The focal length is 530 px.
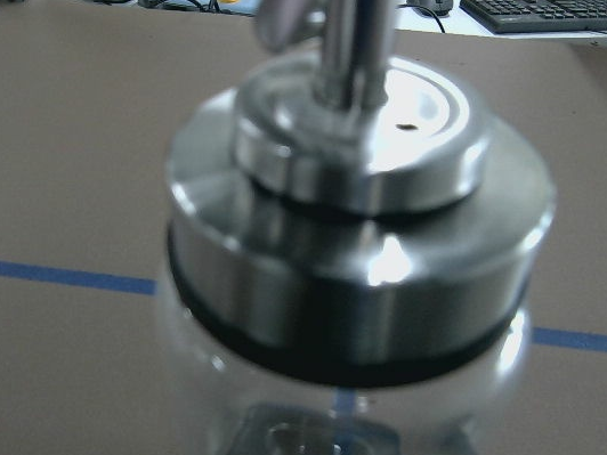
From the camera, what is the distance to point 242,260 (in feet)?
0.201

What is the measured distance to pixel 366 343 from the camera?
0.064 meters

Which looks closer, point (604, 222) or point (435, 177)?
point (435, 177)

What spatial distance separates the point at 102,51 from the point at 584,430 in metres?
0.473

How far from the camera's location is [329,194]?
0.061 meters

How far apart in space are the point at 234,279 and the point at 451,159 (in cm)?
3.0

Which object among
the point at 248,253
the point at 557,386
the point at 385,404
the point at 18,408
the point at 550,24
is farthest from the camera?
the point at 550,24

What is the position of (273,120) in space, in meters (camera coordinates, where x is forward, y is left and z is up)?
(0.065, 0.004, 0.013)

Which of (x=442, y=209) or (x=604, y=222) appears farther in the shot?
(x=604, y=222)

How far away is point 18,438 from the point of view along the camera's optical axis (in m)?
0.206

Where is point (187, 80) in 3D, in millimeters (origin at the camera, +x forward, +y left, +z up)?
(450, 100, 127)

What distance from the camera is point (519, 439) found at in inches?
8.69

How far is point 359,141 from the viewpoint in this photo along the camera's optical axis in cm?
6.3

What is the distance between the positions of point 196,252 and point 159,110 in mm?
372

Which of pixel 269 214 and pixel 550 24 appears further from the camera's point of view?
pixel 550 24

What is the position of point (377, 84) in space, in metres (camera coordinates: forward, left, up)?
(0.068, -0.010, 0.018)

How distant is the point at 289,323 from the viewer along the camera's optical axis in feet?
0.210

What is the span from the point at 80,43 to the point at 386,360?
521mm

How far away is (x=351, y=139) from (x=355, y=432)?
0.086 metres

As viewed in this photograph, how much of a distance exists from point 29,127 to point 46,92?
5.4 centimetres

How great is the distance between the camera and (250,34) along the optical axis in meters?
0.534

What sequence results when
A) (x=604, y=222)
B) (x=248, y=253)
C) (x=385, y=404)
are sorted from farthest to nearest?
1. (x=604, y=222)
2. (x=385, y=404)
3. (x=248, y=253)

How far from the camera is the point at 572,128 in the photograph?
423 mm
